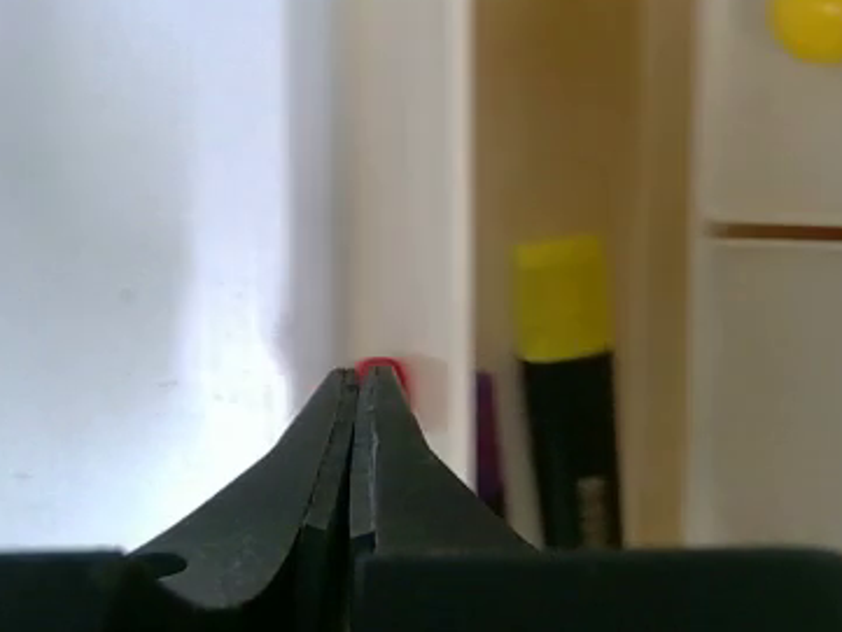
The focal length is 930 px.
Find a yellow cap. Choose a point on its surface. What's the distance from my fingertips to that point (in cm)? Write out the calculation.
Where the fingertips would meet: pixel (364, 389), depth ≈ 14.9 cm
Yellow cap: pixel (560, 274), depth ≈ 24.8 cm
Ahead = object depth − fingertip depth = 24.8 − 14.9 = 9.9 cm
Right of the fingertips ≈ 4.9 cm
Down from the fingertips ≈ -1.8 cm
Straight-line distance = √(ahead² + right² + down²) = √(9.9² + 4.9² + (-1.8)²) = 11.2 cm
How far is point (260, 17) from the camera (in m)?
0.238
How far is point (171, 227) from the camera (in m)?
0.235
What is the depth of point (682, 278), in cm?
28.1
